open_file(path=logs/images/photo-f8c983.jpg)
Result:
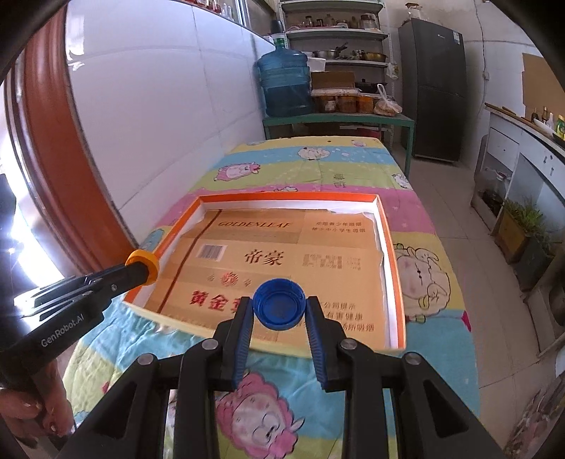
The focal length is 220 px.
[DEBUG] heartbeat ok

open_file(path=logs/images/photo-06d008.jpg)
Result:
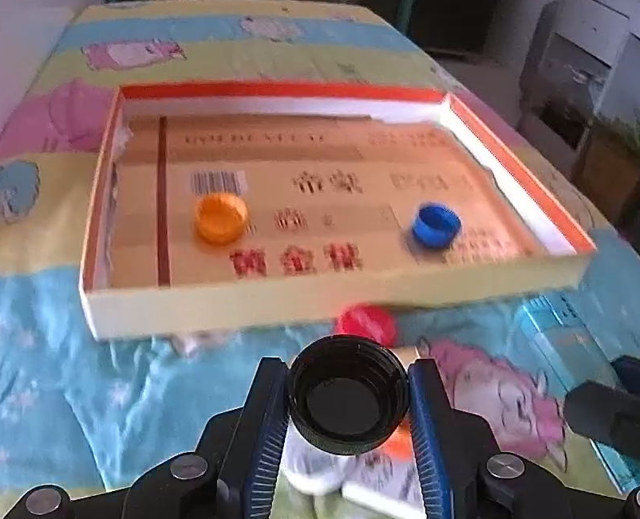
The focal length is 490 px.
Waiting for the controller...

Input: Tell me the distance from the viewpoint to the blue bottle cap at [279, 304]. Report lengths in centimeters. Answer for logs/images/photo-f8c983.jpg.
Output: The depth is 12.3 cm.
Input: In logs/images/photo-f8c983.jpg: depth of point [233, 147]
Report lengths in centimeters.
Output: Around 72.7 cm.
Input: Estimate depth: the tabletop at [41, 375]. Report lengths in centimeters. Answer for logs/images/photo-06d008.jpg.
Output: Roughly 20.1 cm.
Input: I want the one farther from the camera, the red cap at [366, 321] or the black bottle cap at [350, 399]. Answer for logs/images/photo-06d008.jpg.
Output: The more distant is the red cap.
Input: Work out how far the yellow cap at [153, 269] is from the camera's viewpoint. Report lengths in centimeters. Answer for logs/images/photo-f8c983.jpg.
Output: That's 16.3 cm.
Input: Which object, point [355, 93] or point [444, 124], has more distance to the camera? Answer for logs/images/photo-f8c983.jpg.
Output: The more distant is point [444, 124].
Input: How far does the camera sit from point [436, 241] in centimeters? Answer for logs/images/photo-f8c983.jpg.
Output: Estimated at 25.2 cm.
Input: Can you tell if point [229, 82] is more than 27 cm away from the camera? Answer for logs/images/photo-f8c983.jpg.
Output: Yes.
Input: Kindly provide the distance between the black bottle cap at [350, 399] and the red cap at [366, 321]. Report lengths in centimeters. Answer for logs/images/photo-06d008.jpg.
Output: I'd say 12.3 cm.
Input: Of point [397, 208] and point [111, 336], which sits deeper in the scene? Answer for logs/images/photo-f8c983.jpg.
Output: Farther: point [397, 208]
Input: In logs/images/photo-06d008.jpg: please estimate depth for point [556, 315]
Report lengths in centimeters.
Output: Maybe 16.3 cm.
